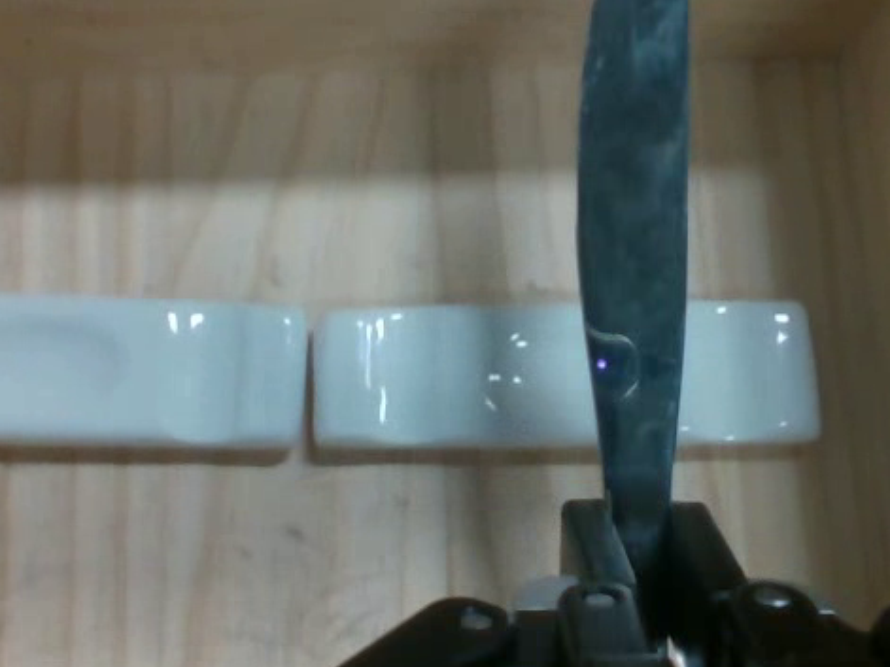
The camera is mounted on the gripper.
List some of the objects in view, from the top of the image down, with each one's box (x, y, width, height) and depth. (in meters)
1. white ceramic chopstick rest: [314, 302, 506, 148]; 0.258 m
2. metal screw: [754, 584, 38, 26]; 0.140 m
3. metal screw: [461, 607, 34, 24]; 0.134 m

